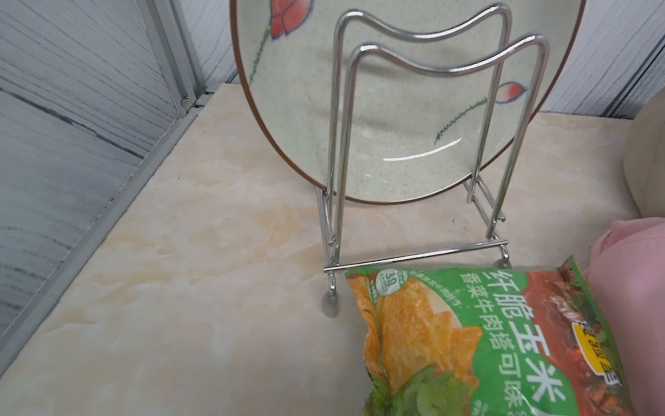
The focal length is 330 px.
Between the spot at pixel [570, 79] and the spot at pixel [24, 44], which is further from where the shot was taken?
Answer:
the spot at pixel [570, 79]
How far away does the spot at pixel [409, 6] sit from the point where this was shot? Answer in centimetres.
Answer:
18.1 cm
What's the range from the camera to the spot at pixel [627, 152]? Answer in centimetres.
Answer:
28.4 cm
At what distance from the camera does the spot at pixel [552, 399] appear? Answer in centimetres.
Answer:
12.1 cm
For this image, determine the depth of the spot at pixel [51, 53]. Answer in centimetres.
Answer:
28.9 cm
